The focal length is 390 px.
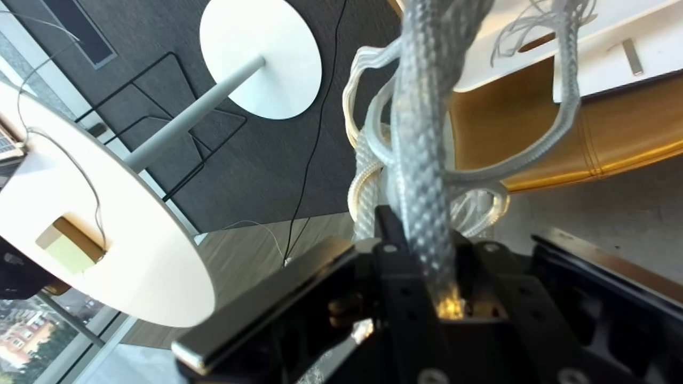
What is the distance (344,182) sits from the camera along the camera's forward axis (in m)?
1.982

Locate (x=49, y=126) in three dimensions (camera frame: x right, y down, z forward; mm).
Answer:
(-554, -126, 745)

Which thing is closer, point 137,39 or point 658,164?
point 658,164

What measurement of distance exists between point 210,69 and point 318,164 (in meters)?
0.680

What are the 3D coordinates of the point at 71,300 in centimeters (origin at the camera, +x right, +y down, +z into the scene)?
(-181.9, 72.8, 264.8)

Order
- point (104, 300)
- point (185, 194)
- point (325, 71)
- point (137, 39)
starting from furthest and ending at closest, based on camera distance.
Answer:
point (185, 194) > point (137, 39) > point (325, 71) > point (104, 300)

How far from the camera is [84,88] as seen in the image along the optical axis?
2337 millimetres

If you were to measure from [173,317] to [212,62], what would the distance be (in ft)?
3.852

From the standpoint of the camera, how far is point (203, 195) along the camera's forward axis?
2.573 m

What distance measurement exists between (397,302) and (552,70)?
0.619 m

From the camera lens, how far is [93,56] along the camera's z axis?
213.3cm

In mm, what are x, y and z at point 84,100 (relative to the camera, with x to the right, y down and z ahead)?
(-1571, -563, 2396)

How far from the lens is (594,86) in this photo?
1.631 ft

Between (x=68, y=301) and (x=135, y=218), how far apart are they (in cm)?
236.0

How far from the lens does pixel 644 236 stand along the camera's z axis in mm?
550

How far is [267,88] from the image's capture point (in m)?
1.785

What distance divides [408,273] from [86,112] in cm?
282.6

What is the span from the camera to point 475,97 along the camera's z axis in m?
0.670

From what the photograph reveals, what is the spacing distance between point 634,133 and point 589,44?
0.408ft

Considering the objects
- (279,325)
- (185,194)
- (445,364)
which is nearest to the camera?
(445,364)

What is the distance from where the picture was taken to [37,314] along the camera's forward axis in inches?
103.26

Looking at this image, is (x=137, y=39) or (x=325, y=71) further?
(x=137, y=39)

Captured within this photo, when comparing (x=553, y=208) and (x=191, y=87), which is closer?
(x=553, y=208)
